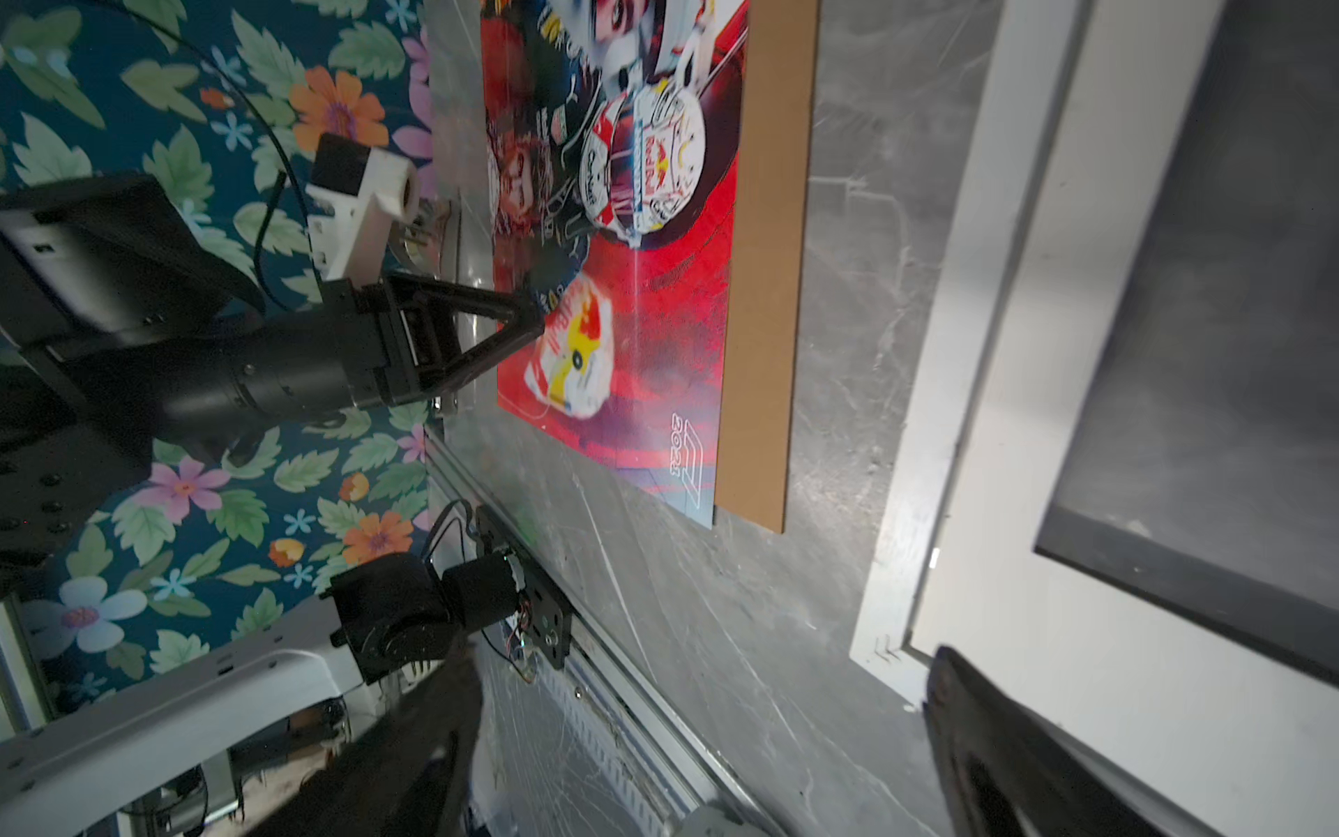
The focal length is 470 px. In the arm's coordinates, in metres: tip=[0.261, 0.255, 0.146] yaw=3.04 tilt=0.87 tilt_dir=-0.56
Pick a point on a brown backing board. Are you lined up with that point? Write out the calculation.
Brown backing board: pixel (750, 455)
Going straight down, the gripper lands at: (918, 527)
Offset right in the picture ≈ -0.093 m
Offset up in the picture ≈ 0.007 m
Picture right, in the arm's axes = (cos(yaw), sin(yaw)) = (cos(3.04), sin(3.04)) = (-0.995, 0.101)
Picture up, in the arm's axes = (-sin(yaw), cos(yaw)) = (-0.101, -0.995)
Move = offset right · picture right + offset up · picture up = -0.093 · (-0.995, 0.101) + 0.007 · (-0.101, -0.995) = (0.092, -0.016) m
Target = tip + move = (0.261, 0.255) + (0.092, -0.016) = (0.353, 0.239) m
Distance to move = √(0.092² + (-0.016)²) = 0.093 m
Lined up (within 0.02 m)? 0.093 ≥ 0.02, so no
